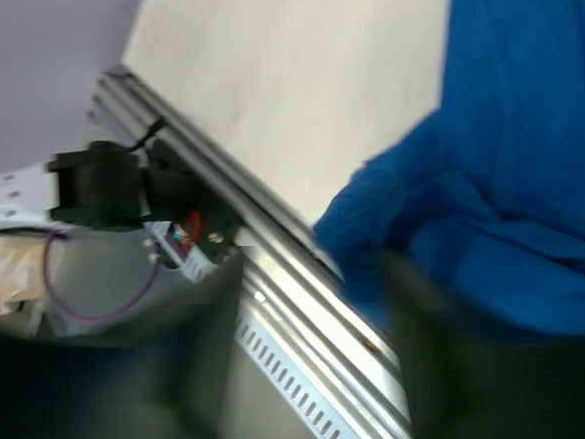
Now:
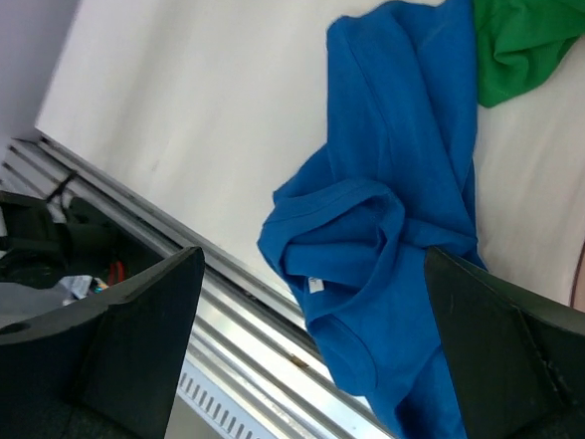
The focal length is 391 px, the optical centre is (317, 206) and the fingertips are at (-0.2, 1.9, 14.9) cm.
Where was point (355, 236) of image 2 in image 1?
[446, 238]
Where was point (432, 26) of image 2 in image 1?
out of view
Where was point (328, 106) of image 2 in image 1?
[446, 67]
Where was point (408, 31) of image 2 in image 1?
out of view
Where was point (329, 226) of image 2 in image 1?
[418, 220]
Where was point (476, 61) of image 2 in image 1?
out of view
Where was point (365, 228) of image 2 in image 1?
[459, 231]
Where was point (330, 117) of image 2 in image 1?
[447, 84]
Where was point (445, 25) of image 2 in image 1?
out of view
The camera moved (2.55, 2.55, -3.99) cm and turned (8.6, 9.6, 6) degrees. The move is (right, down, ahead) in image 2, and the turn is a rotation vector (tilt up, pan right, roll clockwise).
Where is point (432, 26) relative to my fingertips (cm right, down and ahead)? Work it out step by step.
Match in image 1: out of view, so can't triangulate
Depth by eye ~ 32.9 cm
Right of the camera ~ 9.8 cm
Down from the camera ~ -15.3 cm
Offset = (right, down, depth) - fingertips = (9.8, -15.3, 32.9) - (-0.2, 1.9, 14.9) = (10.0, -17.2, 18.0) cm
Is that point where the fingertips would close? no
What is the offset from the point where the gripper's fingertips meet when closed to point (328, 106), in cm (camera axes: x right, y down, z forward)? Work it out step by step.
Match in image 1: (446, 67)
Lens distortion: small
Corrected for the turn = (446, 67) rotated by (-8.6, -9.6, -6) degrees = (362, 126)
Shift in x = 362 - 328 = 34 px
Pixels from centre = 362 - 317 = 45 px
Depth = (focal length * move right - pixels from centre * move ahead) / shift = (391 * 2.55 - 45 * (-3.99)) / 34 = (997.05 - (-179.55)) / 34 = 1176.6 / 34 = 34.6 cm
Right of the camera = (x - centre x) * depth / focal length = (328 - 317) * 34.6 / 391 = 1.0 cm
Down from the camera = (y - centre y) * depth / focal length = (106 - 206) * 34.6 / 391 = -8.8 cm
Offset = (right, down, depth) - fingertips = (1.0, -8.8, 34.6) - (-0.2, 1.9, 14.9) = (1.2, -10.7, 19.7) cm
Is that point where the fingertips would close? no
